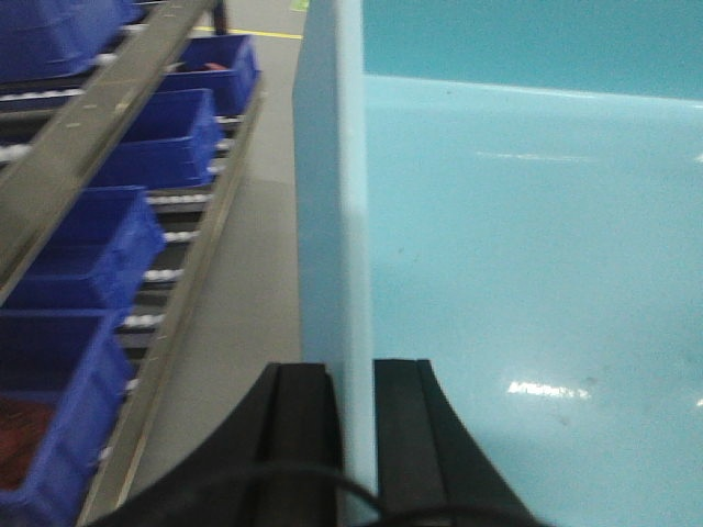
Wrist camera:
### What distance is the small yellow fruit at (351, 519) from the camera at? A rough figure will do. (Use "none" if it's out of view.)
none

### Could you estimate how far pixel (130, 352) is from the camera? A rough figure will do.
About 110 centimetres

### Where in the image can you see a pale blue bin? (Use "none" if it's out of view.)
(528, 275)

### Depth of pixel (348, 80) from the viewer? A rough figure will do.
About 13 centimetres

